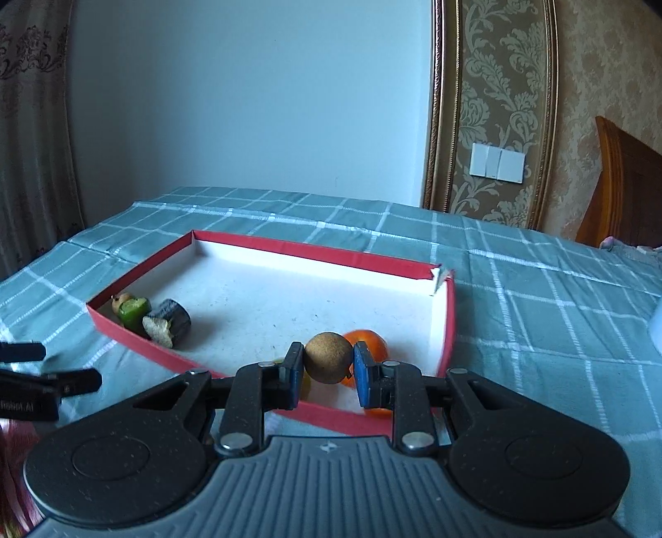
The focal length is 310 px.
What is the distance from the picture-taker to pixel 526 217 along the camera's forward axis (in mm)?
778

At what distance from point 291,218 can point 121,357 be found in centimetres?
35.4

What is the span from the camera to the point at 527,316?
0.29 meters

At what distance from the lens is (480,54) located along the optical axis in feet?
1.88

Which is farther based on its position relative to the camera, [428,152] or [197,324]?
[428,152]

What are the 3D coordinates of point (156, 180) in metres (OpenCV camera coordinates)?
(-0.560, -0.314, 0.867)

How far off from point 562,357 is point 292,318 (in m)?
0.27

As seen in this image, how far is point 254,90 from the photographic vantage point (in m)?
0.73

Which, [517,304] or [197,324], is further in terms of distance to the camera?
[517,304]

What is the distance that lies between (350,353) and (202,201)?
0.60m

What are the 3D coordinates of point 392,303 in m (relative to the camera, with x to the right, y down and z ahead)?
(0.064, 0.027, 0.303)

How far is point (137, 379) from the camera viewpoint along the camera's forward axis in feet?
0.68

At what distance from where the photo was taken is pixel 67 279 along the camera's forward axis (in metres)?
0.33

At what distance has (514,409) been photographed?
61 millimetres

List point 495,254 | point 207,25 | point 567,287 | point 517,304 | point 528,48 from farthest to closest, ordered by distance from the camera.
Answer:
point 207,25 → point 528,48 → point 495,254 → point 567,287 → point 517,304

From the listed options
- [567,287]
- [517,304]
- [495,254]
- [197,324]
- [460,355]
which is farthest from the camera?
[495,254]

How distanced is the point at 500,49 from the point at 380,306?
0.79 meters

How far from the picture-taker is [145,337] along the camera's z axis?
0.782ft

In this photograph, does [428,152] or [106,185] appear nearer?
[428,152]

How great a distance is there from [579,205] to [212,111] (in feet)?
4.02

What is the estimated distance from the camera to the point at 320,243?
434 millimetres

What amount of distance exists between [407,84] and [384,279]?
2.159 ft

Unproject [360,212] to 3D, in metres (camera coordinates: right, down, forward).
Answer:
(0.060, -0.117, 0.552)
